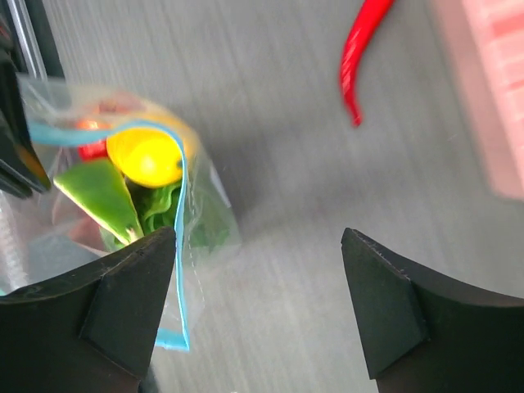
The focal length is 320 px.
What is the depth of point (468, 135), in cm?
35.5
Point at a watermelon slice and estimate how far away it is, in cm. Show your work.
Position in the image: (93, 183)
Edges: (91, 215), (123, 179)
Size in pixels = √((123 - 91)² + (215 - 179)²) = 48 px
Real size ≈ 3.7 cm
Distance = focal length × real size / size in pixels = 320 × 3.7 / 48 = 24.7 cm
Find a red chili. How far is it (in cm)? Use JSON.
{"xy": [373, 16], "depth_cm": 34.4}
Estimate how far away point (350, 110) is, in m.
0.366
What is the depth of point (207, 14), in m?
0.397
